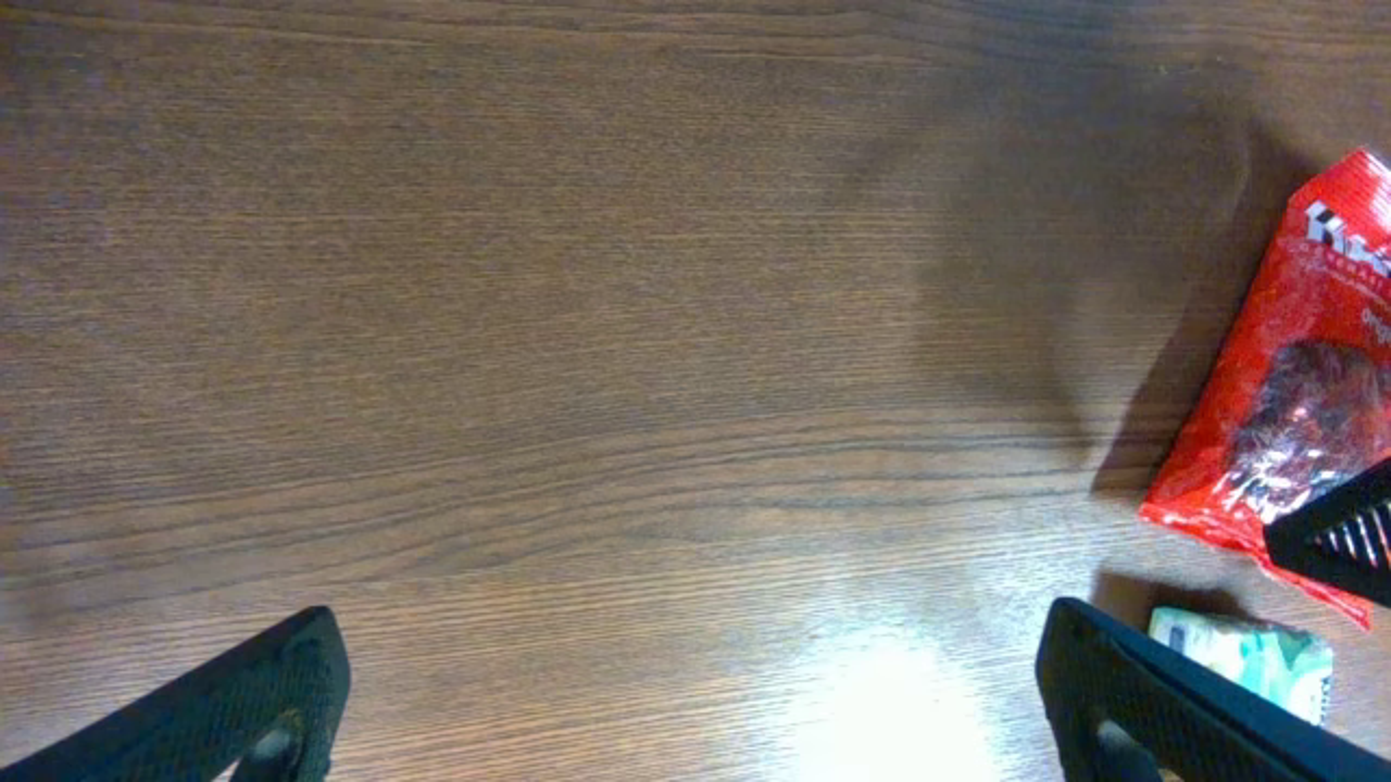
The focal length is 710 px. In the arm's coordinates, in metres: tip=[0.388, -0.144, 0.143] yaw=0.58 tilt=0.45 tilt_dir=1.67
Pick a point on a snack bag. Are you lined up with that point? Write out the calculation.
Snack bag: pixel (1287, 431)
Going straight down, the gripper lands at: (596, 464)
Offset right in the picture ≈ 0.264 m
Offset up in the picture ≈ 0.010 m
Picture right, in the arm's axes = (cos(yaw), sin(yaw)) = (cos(0.58), sin(0.58)) = (0.836, 0.548)
Picture up, in the arm's axes = (-sin(yaw), cos(yaw)) = (-0.548, 0.836)
Move = offset right × picture right + offset up × picture up = 0.264 × (0.836, 0.548) + 0.010 × (-0.548, 0.836) = (0.215, 0.153) m
New position = tip + move = (0.388, -0.144) + (0.215, 0.153) = (0.603, 0.009) m
Length of the move = √(0.215² + 0.153²) = 0.264 m
Lined up (within 0.02 m)? 0.264 ≥ 0.02, so no
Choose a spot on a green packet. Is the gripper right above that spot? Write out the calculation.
Green packet: pixel (1272, 659)
Going straight down, the gripper lands at: (596, 464)
Offset right in the picture ≈ 0.268 m
Offset up in the picture ≈ -0.082 m
Picture right, in the arm's axes = (cos(yaw), sin(yaw)) = (cos(0.58), sin(0.58)) = (0.836, 0.548)
Picture up, in the arm's axes = (-sin(yaw), cos(yaw)) = (-0.548, 0.836)
Move = offset right × picture right + offset up × picture up = 0.268 × (0.836, 0.548) + (-0.082) × (-0.548, 0.836) = (0.269, 0.078) m
New position = tip + move = (0.388, -0.144) + (0.269, 0.078) = (0.657, -0.066) m
Length of the move = √(0.269² + 0.078²) = 0.280 m
Lined up (within 0.02 m)? 0.280 ≥ 0.02, so no
